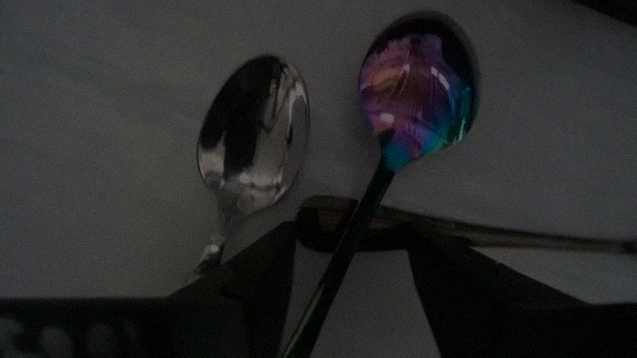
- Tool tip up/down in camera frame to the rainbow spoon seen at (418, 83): Up
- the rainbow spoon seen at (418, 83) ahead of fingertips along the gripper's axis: 0.7 centimetres
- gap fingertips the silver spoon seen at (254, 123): 5.0 centimetres
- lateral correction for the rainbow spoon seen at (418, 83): Right
